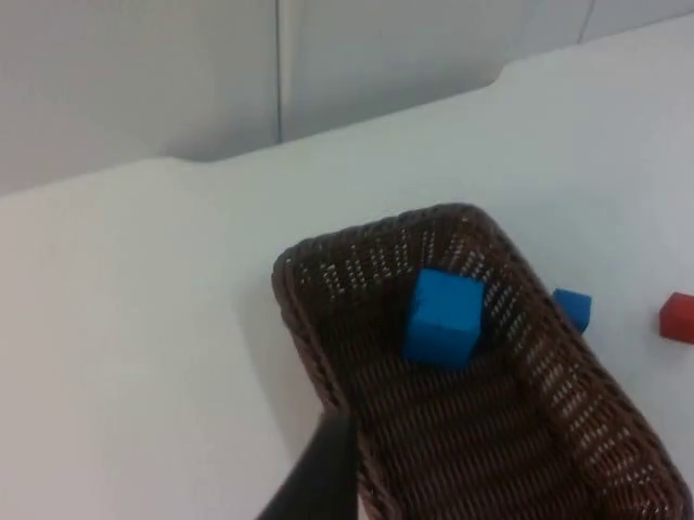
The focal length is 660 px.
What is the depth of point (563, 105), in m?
0.772
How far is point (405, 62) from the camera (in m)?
0.729
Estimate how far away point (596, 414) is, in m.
0.458
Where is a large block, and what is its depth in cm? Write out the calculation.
Position in the image: (444, 316)
Edges: (437, 365), (453, 274)
Apparent size = sqrt((453 - 437)**2 + (365 - 274)**2) = 92 px
Actual size ~ 7.1 cm
Depth = focal length * actual size / apparent size = 660 * 7.1 / 92 = 50.9 cm
